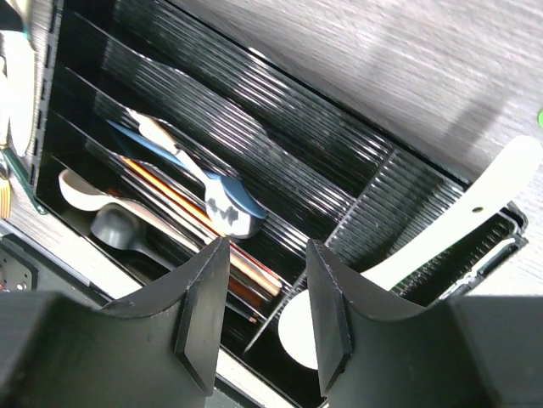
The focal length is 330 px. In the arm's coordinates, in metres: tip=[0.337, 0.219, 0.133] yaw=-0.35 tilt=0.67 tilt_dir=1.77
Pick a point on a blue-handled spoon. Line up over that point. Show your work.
Blue-handled spoon: pixel (225, 200)
Going straight down, the gripper lands at: (325, 186)
Offset right in the picture: about -0.071 m
Offset up in the picture: about -0.013 m
Picture right, in the arm's axes = (cos(yaw), sin(yaw)) = (cos(-0.35), sin(-0.35)) = (0.939, -0.343)
Picture up, in the arm's axes = (-sin(yaw), cos(yaw)) = (0.343, 0.939)
Move = offset right * picture right + offset up * picture up = -0.071 * (0.939, -0.343) + (-0.013) * (0.343, 0.939) = (-0.071, 0.012) m
New position = tip + move = (0.337, 0.219) + (-0.071, 0.012) = (0.266, 0.231) m
Length of the move = sqrt((-0.071)^2 + 0.012^2) = 0.072 m
Lined up before moving (within 0.02 m)? 0.072 >= 0.02, so no
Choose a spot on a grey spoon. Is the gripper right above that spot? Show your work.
Grey spoon: pixel (119, 225)
Going straight down, the gripper lands at: (325, 186)
Offset right in the picture: about -0.174 m
Offset up in the picture: about -0.048 m
Picture right, in the arm's axes = (cos(yaw), sin(yaw)) = (cos(-0.35), sin(-0.35)) = (0.939, -0.343)
Picture up, in the arm's axes = (-sin(yaw), cos(yaw)) = (0.343, 0.939)
Move = offset right * picture right + offset up * picture up = -0.174 * (0.939, -0.343) + (-0.048) * (0.343, 0.939) = (-0.180, 0.015) m
New position = tip + move = (0.337, 0.219) + (-0.180, 0.015) = (0.157, 0.234) m
Length of the move = sqrt((-0.180)^2 + 0.015^2) = 0.181 m
Lined up (within 0.02 m)? 0.181 >= 0.02, so no
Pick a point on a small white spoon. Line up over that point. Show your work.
Small white spoon: pixel (81, 191)
Going straight down, the gripper lands at: (325, 186)
Offset right in the picture: about -0.208 m
Offset up in the picture: about -0.019 m
Picture right, in the arm's axes = (cos(yaw), sin(yaw)) = (cos(-0.35), sin(-0.35)) = (0.939, -0.343)
Picture up, in the arm's axes = (-sin(yaw), cos(yaw)) = (0.343, 0.939)
Move = offset right * picture right + offset up * picture up = -0.208 * (0.939, -0.343) + (-0.019) * (0.343, 0.939) = (-0.202, 0.054) m
New position = tip + move = (0.337, 0.219) + (-0.202, 0.054) = (0.135, 0.273) m
Length of the move = sqrt((-0.202)^2 + 0.054^2) = 0.209 m
Lined up before moving (within 0.02 m)? 0.209 >= 0.02, so no
